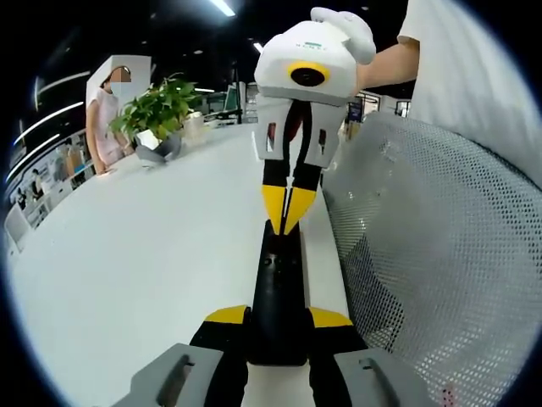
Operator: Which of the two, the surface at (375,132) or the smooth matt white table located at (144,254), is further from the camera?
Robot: The surface at (375,132), I'd say.
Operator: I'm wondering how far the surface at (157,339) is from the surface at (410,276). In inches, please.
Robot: Around 8.2 in, point to point.
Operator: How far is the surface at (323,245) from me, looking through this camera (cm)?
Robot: Around 18.9 cm.
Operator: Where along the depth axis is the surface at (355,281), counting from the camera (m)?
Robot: The depth is 0.162 m.
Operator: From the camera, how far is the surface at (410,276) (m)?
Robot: Roughly 0.109 m.
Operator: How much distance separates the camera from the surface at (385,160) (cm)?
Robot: Close to 17.4 cm.
